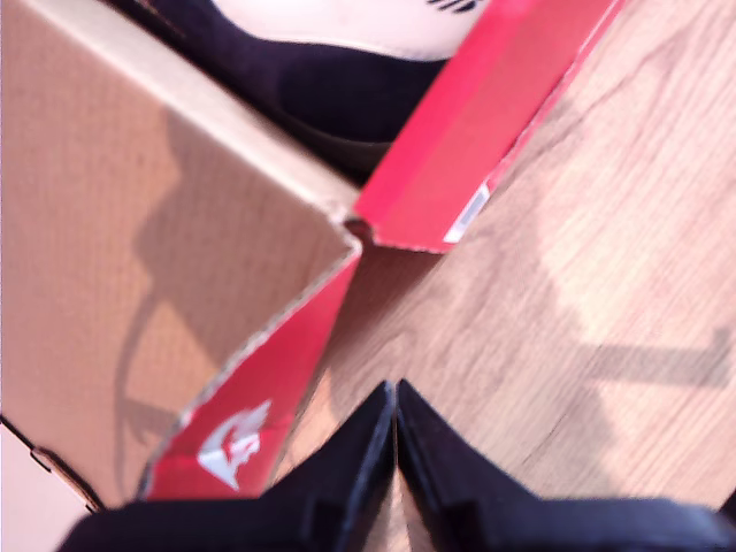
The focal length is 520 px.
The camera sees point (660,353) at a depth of 7.0 in.
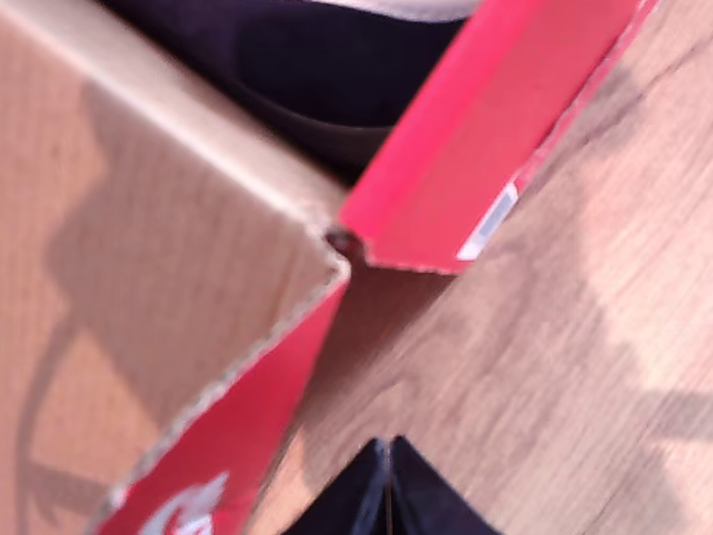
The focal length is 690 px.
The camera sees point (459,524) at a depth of 3.7 in.
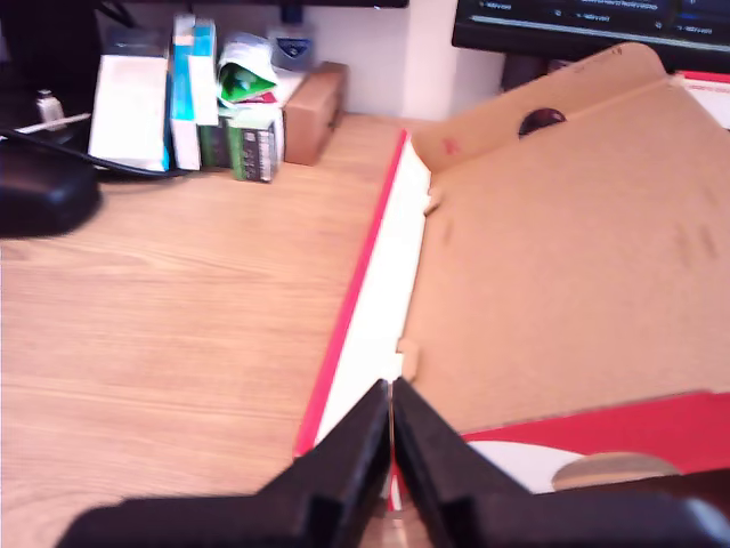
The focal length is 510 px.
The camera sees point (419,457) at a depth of 3.6 in.
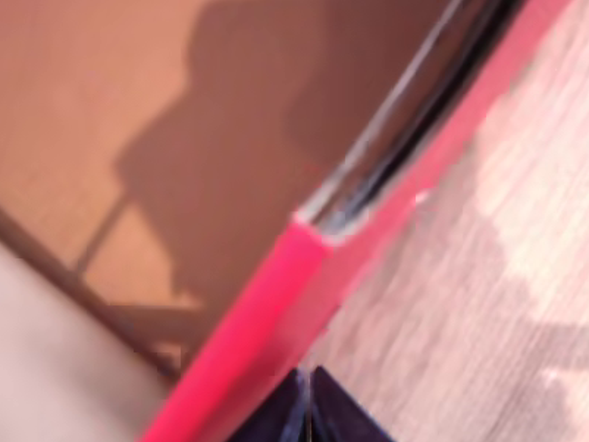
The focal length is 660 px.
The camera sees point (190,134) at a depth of 7.9 in.
